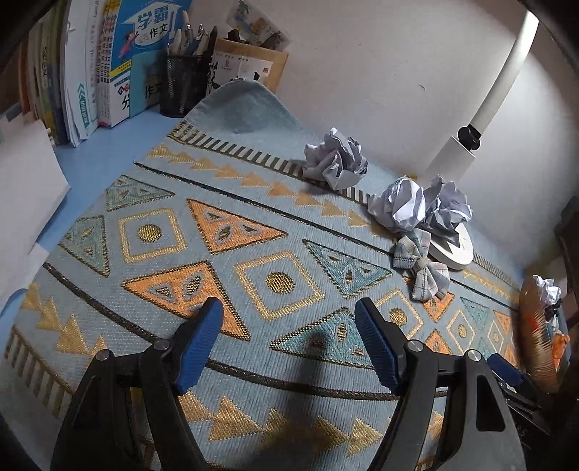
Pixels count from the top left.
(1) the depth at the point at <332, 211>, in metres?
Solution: 0.210 metres.
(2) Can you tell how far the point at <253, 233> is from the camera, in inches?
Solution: 6.5 inches.
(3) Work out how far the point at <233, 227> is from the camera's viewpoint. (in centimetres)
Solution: 16.4 centimetres.
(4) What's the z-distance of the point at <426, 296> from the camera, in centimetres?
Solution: 16.7 centimetres.
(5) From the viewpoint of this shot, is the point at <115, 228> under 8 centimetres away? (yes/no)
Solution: No.
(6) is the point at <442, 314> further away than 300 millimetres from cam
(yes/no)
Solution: No.
